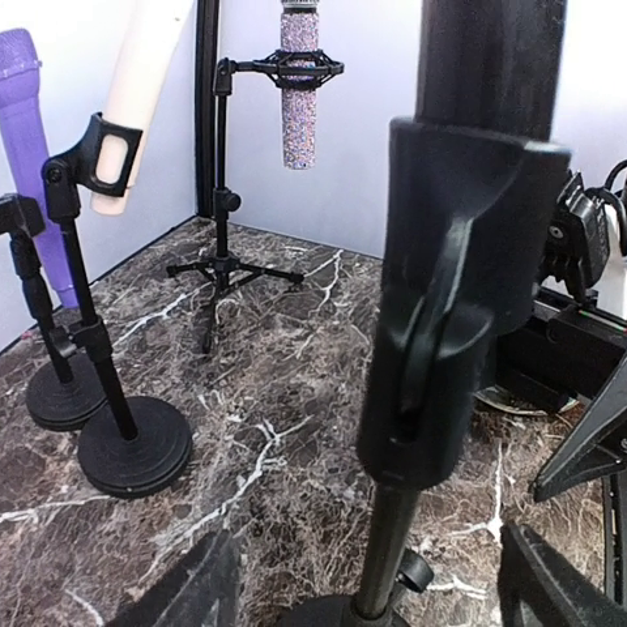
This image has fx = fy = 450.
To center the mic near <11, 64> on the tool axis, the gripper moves 24.0 cm left and 15.9 cm up.
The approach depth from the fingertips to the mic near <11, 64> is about 19.4 cm.
